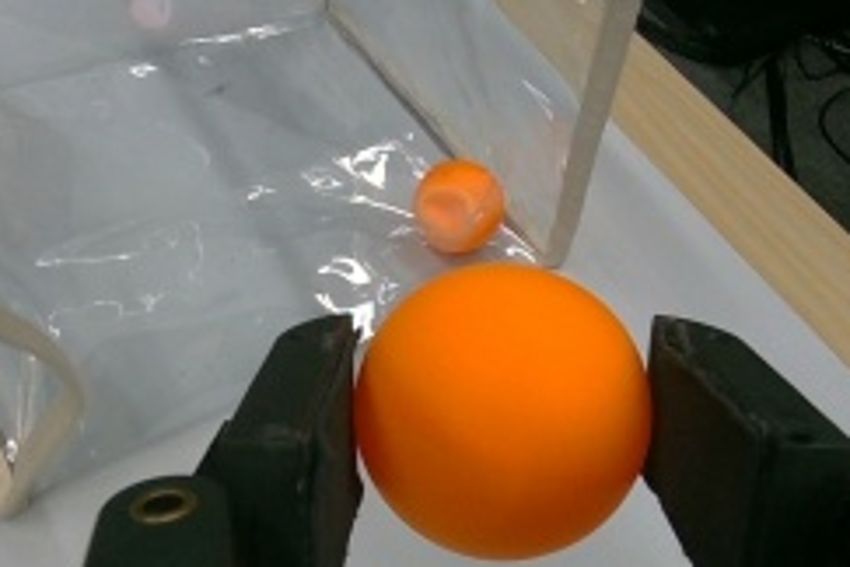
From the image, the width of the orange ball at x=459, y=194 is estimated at 39mm.
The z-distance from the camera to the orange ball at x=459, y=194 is 316mm.
